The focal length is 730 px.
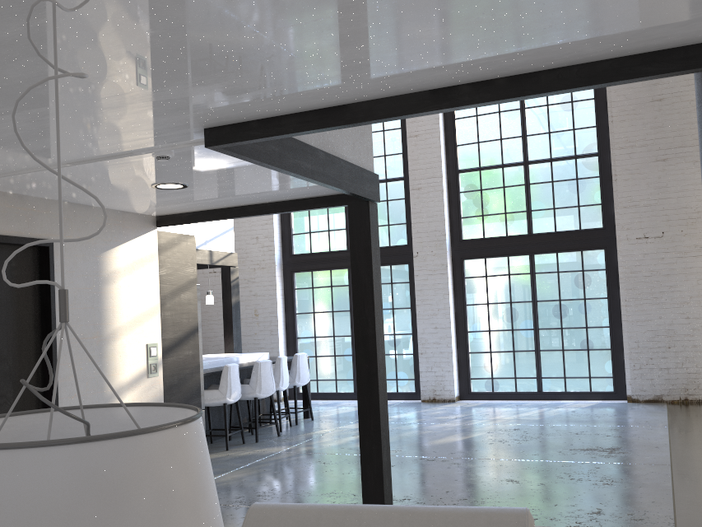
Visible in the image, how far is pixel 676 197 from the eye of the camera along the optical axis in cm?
1011

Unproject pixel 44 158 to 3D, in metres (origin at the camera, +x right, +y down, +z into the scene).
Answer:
(-1.51, -0.52, 3.60)

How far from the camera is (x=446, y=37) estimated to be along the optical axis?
2270 millimetres

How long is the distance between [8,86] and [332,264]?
9.92 m

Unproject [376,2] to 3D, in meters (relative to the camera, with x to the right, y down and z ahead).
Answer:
(0.07, -0.70, 1.99)

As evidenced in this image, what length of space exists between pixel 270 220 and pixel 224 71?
33.3 feet

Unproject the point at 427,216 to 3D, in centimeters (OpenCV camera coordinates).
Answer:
(120, -74, 1149)

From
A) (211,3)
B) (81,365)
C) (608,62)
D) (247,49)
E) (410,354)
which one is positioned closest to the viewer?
(211,3)

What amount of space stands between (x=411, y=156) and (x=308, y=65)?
930cm

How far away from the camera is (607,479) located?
19.3 feet

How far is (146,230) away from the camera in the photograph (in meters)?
5.61

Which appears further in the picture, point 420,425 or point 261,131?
point 420,425

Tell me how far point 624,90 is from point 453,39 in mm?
9062

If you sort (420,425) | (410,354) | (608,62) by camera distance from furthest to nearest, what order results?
(410,354) > (420,425) > (608,62)

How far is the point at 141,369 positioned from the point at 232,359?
3.79 meters

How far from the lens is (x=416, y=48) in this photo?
2.35 meters

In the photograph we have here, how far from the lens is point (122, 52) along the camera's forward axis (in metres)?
2.25

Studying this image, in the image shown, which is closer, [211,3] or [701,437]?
[211,3]

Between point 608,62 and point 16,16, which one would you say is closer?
point 16,16

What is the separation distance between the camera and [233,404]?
872cm

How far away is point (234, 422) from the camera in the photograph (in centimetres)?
915

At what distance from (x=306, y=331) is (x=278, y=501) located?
6911mm

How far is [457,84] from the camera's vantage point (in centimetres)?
275
